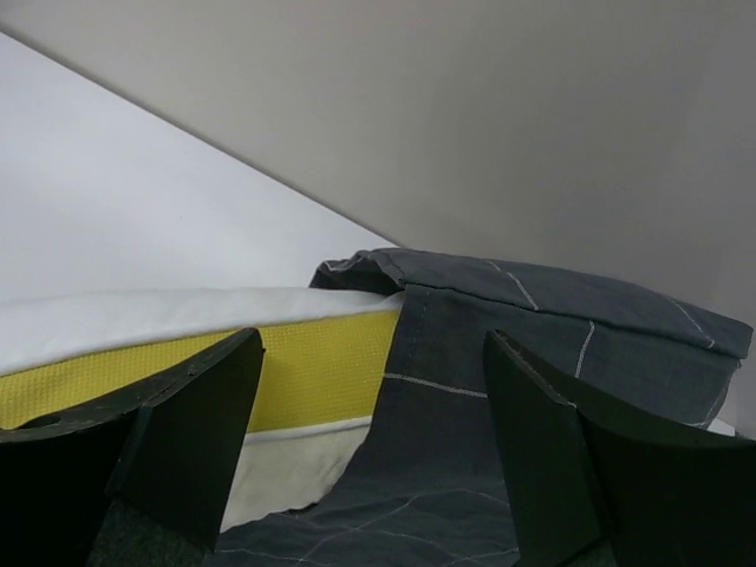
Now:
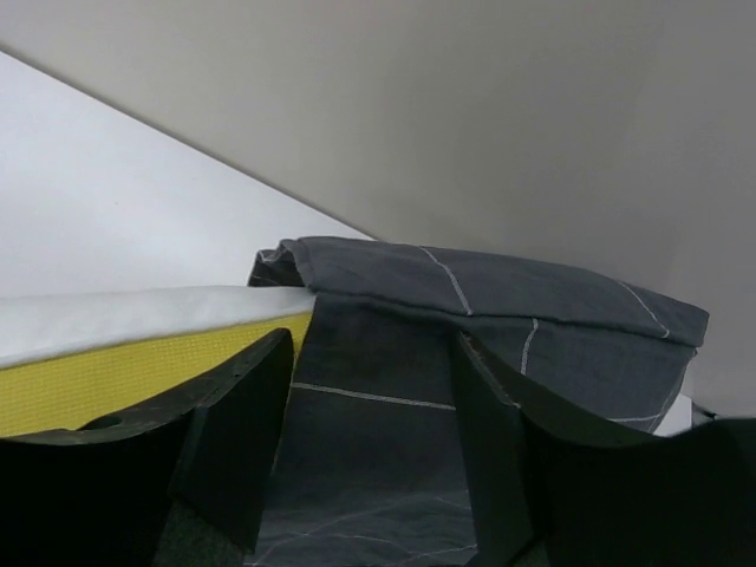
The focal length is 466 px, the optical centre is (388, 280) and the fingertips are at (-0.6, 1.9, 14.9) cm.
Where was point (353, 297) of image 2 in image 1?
[437, 289]
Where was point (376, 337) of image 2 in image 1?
[457, 329]
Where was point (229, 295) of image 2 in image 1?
[310, 297]
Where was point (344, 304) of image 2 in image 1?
[430, 295]
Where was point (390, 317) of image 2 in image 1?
[469, 308]
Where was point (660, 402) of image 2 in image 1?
[705, 410]
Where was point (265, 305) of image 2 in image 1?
[345, 303]
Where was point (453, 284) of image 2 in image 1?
[518, 286]
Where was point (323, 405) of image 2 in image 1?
[408, 395]
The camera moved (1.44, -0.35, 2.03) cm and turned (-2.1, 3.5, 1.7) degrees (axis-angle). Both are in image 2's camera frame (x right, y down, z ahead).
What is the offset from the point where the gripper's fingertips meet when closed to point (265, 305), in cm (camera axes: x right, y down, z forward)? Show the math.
Match in image 1: (345, 303)
Lens distortion: small
With the camera's turn undone = (345, 303) rotated by (2.1, -3.5, -1.7) degrees = (317, 288)
Shift in x = 317 - 265 = 52 px
Pixels from centre = 317 - 388 = -71 px
Depth = (focal length × move right - pixels from centre × move ahead) / shift = (466 × 1.44 - (-71) × 2.03) / 52 = (671.04 - (-144.13)) / 52 = 815.17 / 52 = 15.7 cm
Right of the camera = (x - centre x) × depth / focal length = (265 - 388) × 15.7 / 466 = -4.1 cm
Down from the camera = (y - centre y) × depth / focal length = (305 - 280) × 15.7 / 466 = 0.8 cm
From the fingertips = (right, down, depth) - fingertips = (-4.1, 0.8, 15.7) - (-0.6, 1.9, 14.9) = (-3.5, -1.1, 0.8) cm
Is that point where the fingertips would close? maybe
